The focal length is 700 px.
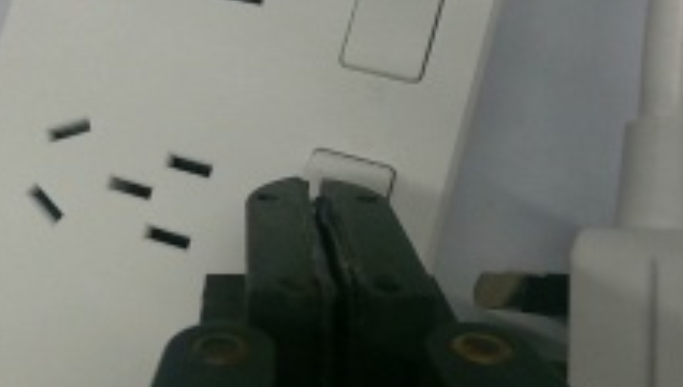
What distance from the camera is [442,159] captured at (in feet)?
0.37

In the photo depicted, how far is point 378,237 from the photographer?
0.08 m

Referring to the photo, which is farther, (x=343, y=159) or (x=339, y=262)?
(x=343, y=159)

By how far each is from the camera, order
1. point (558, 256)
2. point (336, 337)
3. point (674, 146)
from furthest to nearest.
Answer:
point (558, 256) → point (674, 146) → point (336, 337)

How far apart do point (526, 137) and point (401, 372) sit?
7.6 centimetres

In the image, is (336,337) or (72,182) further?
(72,182)

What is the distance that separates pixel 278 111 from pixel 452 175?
0.099ft

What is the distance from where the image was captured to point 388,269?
0.256 ft

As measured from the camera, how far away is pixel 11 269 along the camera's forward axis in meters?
0.12

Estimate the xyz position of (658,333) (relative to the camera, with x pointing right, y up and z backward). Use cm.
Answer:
(4.2, -1.9, -10.0)

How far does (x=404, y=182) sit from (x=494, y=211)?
0.03 metres

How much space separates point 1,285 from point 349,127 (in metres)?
0.07

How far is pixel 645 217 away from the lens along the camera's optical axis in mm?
111

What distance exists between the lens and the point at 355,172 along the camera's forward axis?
115 mm

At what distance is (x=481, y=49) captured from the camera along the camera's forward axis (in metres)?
0.12

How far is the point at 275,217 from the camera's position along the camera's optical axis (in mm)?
88

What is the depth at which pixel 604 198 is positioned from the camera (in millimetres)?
137

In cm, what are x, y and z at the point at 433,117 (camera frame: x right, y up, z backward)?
(1.4, 1.2, -11.5)

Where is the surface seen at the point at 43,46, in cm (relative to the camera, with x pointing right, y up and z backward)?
(-5.4, 2.7, -12.1)

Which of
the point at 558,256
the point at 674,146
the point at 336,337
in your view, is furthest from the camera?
the point at 558,256

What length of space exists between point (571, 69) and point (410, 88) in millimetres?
41

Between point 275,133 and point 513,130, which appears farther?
point 513,130

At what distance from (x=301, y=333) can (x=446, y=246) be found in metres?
0.07
